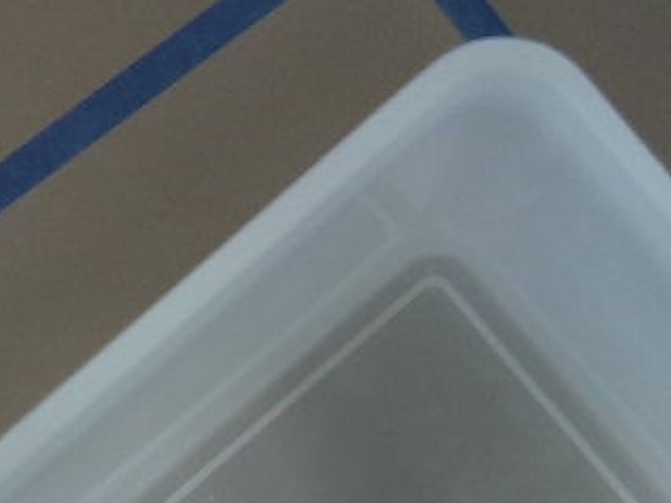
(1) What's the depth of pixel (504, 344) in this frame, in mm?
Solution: 231 mm
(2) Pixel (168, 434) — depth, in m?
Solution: 0.228 m
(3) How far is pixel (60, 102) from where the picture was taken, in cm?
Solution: 24.4 cm
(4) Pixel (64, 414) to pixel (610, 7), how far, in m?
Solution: 0.175 m
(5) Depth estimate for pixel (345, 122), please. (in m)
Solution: 0.243 m
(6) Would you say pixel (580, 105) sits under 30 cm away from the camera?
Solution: yes
